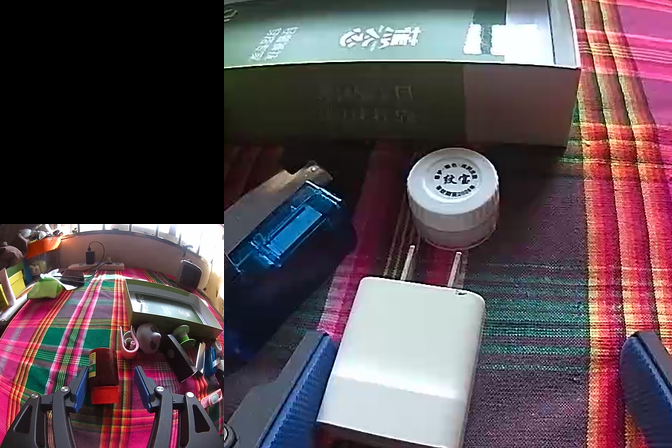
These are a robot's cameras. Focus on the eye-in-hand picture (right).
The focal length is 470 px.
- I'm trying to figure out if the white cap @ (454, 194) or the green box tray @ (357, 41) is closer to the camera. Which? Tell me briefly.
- Looks like the white cap.
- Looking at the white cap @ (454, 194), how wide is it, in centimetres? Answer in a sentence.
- It's about 2.6cm across.
